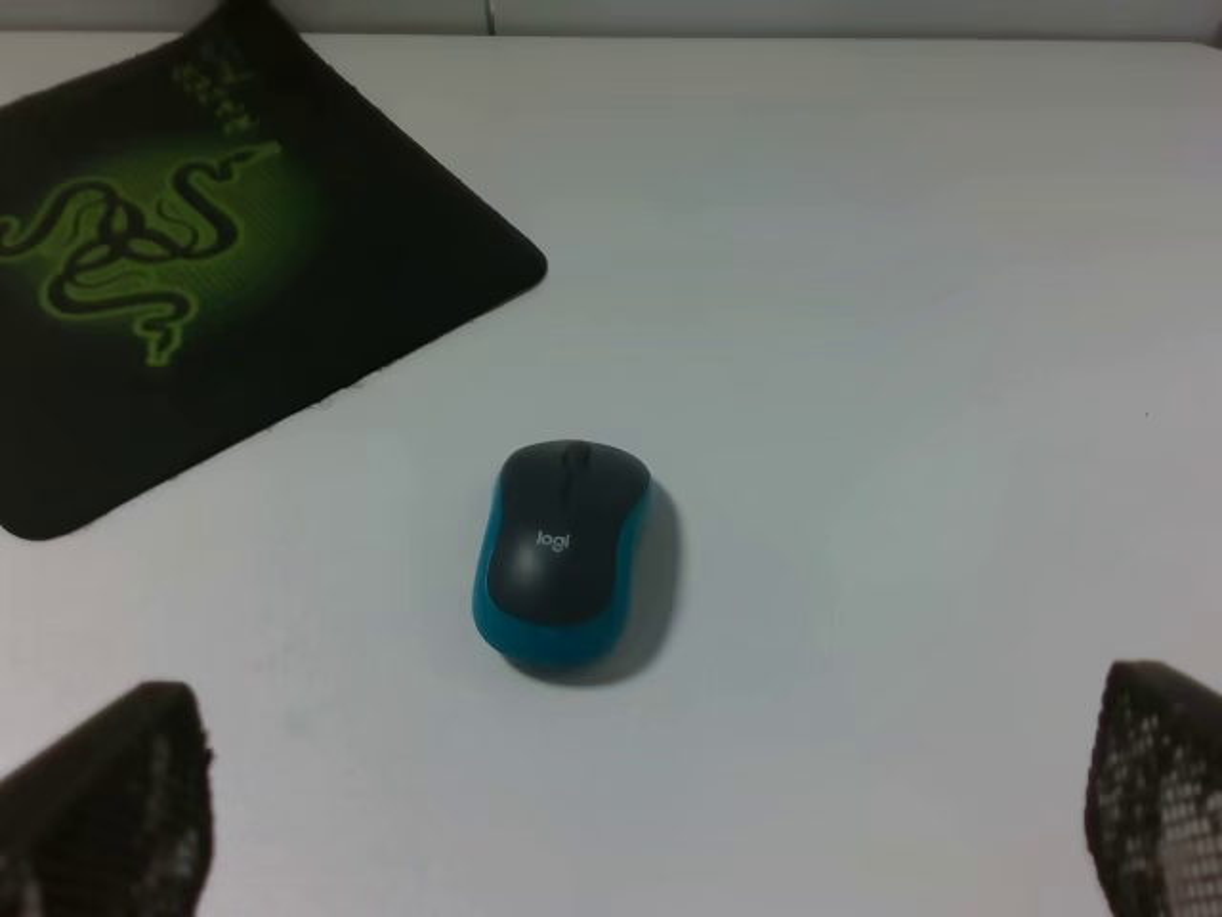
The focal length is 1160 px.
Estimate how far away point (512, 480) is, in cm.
41.3
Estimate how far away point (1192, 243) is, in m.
0.55
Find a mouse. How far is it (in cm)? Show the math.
Position in the image: (569, 497)
Edges: (483, 539), (633, 569)
Size in the image = √((633 − 483)² + (569 − 539)²) = 153 px
Actual size ≈ 5.3 cm
Depth = focal length × actual size ÷ size in the image = 1160 × 5.3 ÷ 153 = 40.2 cm
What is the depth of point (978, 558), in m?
0.43
